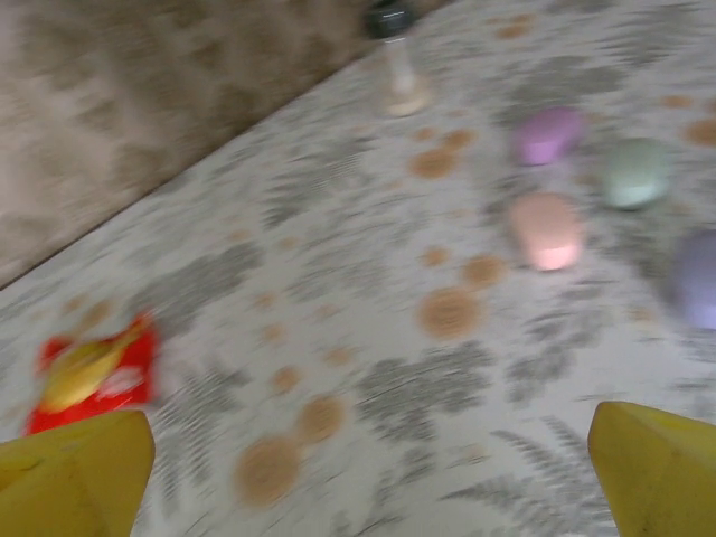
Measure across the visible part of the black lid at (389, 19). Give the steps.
Physical size ~ 5.0 cm
Edge pixels: (364, 19), (415, 19)
Apparent size = 415 - 364 = 51 px
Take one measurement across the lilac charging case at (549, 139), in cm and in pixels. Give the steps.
Physical size ~ 4.2 cm
Edge pixels: (534, 115), (561, 156)
Apparent size = sqrt((561 - 534)**2 + (156 - 115)**2) = 49 px
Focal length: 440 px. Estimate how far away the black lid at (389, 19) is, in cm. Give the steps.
Depth = focal length * physical size / apparent size = 440 * 5.0 / 51 = 43.1 cm
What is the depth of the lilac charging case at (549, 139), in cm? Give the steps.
Depth = focal length * physical size / apparent size = 440 * 4.2 / 49 = 37.7 cm
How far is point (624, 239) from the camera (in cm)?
29.2
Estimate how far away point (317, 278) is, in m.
0.345
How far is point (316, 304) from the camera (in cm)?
32.6
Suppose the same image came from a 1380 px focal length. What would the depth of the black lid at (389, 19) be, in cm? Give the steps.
Depth = focal length * physical size / apparent size = 1380 * 5.0 / 51 = 135.3 cm
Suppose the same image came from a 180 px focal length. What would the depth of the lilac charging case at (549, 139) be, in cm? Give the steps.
Depth = focal length * physical size / apparent size = 180 * 4.2 / 49 = 15.4 cm
